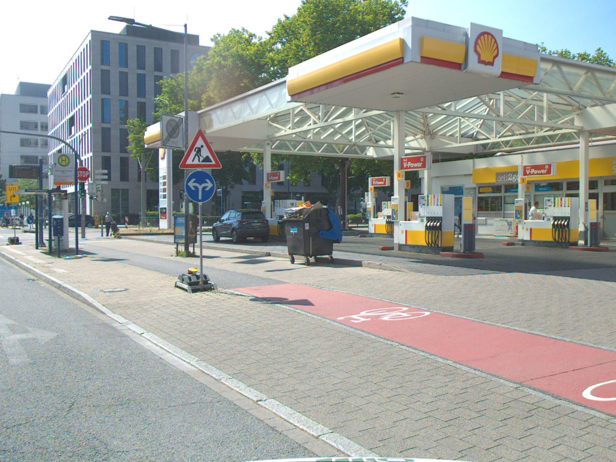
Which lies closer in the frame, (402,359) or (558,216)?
(402,359)

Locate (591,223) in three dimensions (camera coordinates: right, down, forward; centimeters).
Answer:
(1087, -29, 2347)

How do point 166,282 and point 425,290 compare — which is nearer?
point 425,290

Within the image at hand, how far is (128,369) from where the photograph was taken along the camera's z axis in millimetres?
6574

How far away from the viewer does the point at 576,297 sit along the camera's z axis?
9.77 meters

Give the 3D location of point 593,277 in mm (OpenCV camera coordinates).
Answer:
(6093, 937, 13041)

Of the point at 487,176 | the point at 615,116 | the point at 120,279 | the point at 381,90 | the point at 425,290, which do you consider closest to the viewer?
the point at 425,290

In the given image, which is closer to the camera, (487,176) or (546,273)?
(546,273)

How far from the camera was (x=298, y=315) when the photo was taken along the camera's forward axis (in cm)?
920

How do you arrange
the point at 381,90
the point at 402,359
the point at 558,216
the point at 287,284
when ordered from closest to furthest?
the point at 402,359 < the point at 287,284 < the point at 381,90 < the point at 558,216

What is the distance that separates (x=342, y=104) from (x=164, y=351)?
50.6ft

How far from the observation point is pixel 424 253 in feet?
70.3

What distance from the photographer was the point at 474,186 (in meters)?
35.8

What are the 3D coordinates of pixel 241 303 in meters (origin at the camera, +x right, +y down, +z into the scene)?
(-1.11, 1.17, 10.58)

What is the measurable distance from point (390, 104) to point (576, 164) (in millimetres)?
12940

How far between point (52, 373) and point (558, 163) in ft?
94.3

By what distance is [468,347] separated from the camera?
6.84 metres

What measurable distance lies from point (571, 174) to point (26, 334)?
27358mm

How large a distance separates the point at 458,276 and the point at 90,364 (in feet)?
27.2

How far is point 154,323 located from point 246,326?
1.52 meters

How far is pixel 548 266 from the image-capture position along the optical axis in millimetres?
16303

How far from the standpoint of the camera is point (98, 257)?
22125 millimetres

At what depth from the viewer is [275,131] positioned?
106 ft
